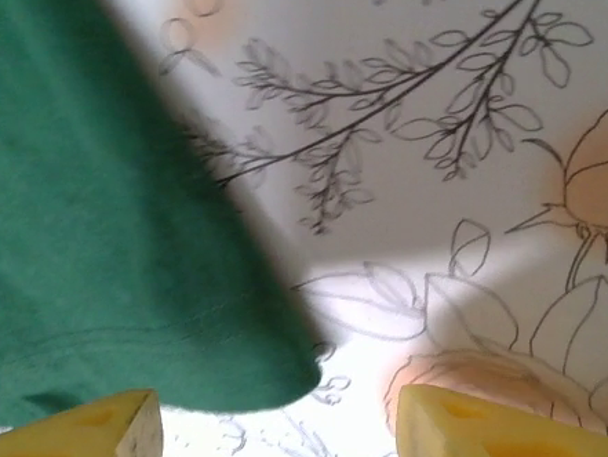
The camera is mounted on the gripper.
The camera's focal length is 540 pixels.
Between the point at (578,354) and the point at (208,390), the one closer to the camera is the point at (578,354).
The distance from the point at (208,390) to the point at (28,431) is 4.8 cm.
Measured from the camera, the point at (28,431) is 7.3 cm away.
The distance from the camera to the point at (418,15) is 7.2 cm.
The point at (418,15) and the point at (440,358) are 6.0 cm apart.
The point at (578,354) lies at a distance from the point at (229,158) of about 6.6 cm.
